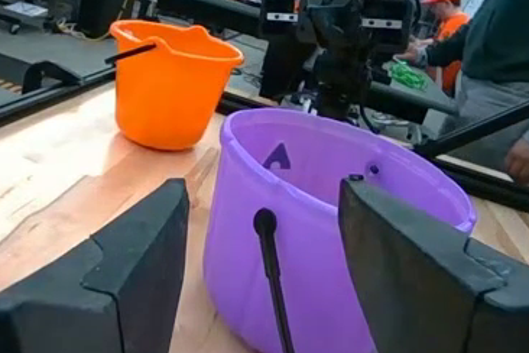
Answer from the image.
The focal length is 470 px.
1. To get the tool pointing straight at the purple bucket at pixel (x=325, y=230), which way do I go and by how much? Roughly is fine. Tell me briefly.
4 centimeters right and 9 centimeters down to line up with the purple bucket at pixel (x=325, y=230).
2. Report the distance the purple bucket at pixel (x=325, y=230) lies ahead of the fingertips along the gripper's heading. Roughly is fine. Tell me briefly.
12 centimeters ahead.
